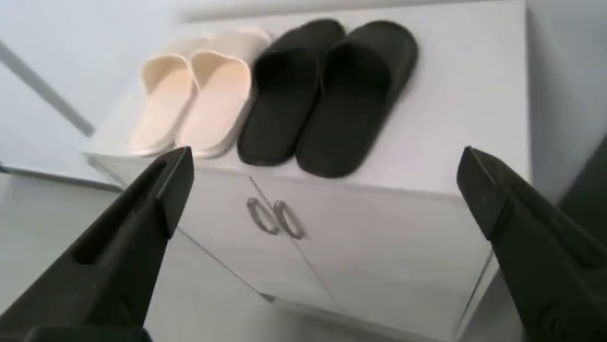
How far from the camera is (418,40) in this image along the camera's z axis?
47.5 centimetres

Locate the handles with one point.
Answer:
(281,215)

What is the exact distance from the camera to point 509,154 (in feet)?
1.19

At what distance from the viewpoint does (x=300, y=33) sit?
19.95 inches

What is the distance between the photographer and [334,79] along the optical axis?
46.6 centimetres

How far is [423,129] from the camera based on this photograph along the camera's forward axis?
0.41 m

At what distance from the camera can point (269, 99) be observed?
495mm
